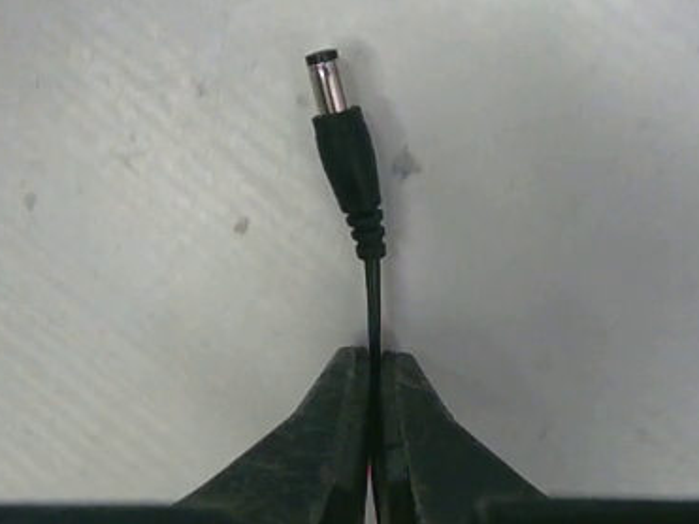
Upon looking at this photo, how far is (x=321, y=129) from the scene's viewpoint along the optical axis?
133 millimetres

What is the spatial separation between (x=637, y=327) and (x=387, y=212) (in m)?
0.049

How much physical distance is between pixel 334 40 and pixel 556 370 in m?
0.070

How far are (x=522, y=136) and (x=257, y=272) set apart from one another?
0.173 feet

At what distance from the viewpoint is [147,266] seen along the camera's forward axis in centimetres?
15.2

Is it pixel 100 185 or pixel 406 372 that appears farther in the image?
pixel 100 185

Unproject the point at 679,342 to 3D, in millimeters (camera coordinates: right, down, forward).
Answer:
(58, 14, 141)

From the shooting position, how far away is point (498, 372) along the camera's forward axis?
0.147 meters

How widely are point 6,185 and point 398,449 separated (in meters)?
0.095

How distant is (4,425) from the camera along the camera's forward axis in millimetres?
165

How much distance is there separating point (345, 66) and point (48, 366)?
0.081m

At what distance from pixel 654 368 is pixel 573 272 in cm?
2.3

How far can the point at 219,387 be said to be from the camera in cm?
15.6

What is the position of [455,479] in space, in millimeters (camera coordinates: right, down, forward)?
(11, 23, 86)

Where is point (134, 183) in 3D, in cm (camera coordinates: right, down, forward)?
(-3.8, -1.4, 14.8)

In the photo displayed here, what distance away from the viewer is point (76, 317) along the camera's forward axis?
0.513 feet

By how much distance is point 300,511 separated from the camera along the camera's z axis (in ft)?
0.253

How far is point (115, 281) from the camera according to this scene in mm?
154

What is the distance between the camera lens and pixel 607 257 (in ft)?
0.457

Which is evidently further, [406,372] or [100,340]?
[100,340]
